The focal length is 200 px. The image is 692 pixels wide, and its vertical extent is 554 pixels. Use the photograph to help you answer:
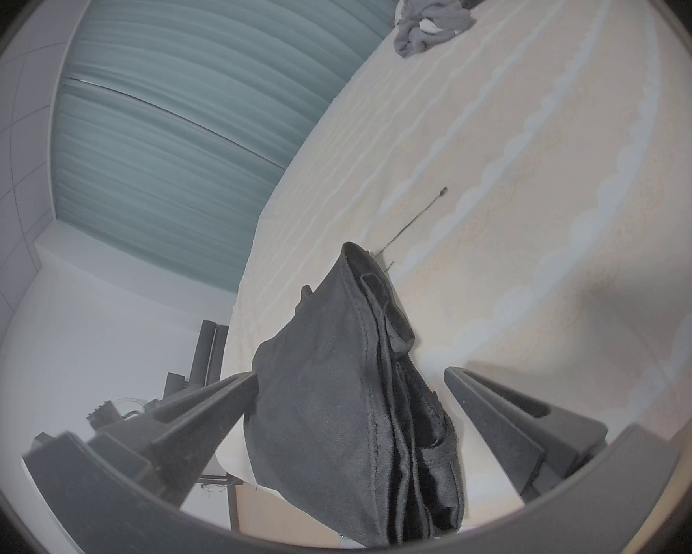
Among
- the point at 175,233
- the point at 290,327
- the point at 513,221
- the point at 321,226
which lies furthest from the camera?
the point at 175,233

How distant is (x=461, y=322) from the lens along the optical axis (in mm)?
111

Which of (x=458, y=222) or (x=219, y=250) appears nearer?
(x=458, y=222)

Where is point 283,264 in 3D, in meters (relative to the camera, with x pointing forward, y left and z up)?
(0.431, 0.135, 0.026)

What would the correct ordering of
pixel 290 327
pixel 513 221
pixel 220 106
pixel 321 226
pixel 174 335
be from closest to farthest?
1. pixel 513 221
2. pixel 290 327
3. pixel 321 226
4. pixel 220 106
5. pixel 174 335

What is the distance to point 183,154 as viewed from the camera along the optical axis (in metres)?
1.15

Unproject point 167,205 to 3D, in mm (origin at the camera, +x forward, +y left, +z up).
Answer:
(1392, 1585, 625)

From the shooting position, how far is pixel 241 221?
5.586ft

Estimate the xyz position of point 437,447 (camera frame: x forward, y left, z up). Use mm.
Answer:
(84, -48, -90)

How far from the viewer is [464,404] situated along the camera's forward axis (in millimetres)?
71

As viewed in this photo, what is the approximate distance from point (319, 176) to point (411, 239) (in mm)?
372

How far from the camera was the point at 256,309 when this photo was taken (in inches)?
19.01

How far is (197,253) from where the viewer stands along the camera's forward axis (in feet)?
5.99

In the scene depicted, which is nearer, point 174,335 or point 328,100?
point 328,100

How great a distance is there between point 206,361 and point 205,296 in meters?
0.72

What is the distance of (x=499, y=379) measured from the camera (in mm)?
82

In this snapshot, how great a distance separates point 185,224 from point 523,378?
2240 mm

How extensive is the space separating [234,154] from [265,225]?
0.89 metres

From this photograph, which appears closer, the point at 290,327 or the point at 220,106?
the point at 290,327

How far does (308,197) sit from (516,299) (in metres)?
0.46

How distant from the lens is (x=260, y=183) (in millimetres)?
1492

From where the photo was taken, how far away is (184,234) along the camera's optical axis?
1634mm

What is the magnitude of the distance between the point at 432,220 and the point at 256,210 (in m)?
1.81
